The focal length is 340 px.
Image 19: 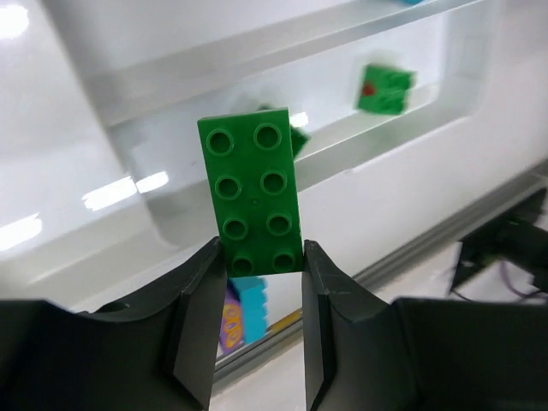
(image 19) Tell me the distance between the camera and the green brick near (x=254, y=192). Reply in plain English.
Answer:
12.2 centimetres or so.
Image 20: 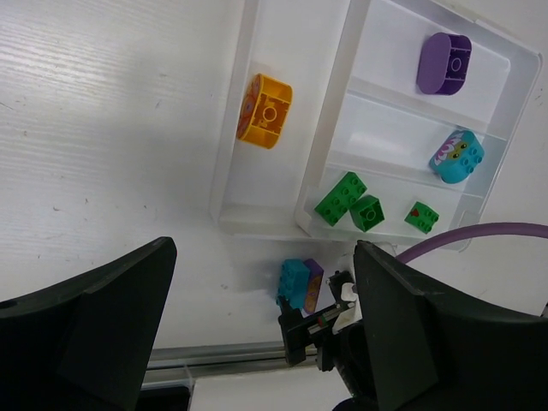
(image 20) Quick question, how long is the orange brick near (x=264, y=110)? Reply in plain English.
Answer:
It's about 6.1 centimetres long.
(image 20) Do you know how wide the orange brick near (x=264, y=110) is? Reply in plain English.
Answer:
roughly 4.2 centimetres
